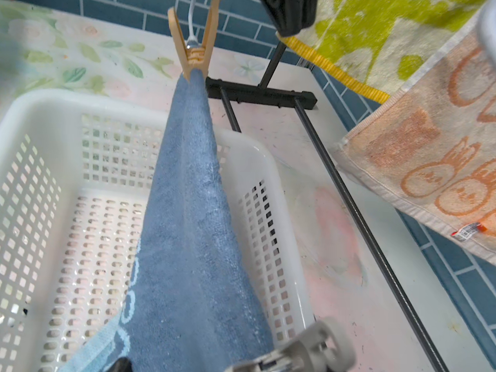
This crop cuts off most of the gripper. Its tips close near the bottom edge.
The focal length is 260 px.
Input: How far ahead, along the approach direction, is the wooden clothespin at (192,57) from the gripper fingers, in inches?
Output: 6.2 inches
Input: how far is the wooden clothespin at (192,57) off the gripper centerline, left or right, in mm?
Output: Left: 19 millimeters
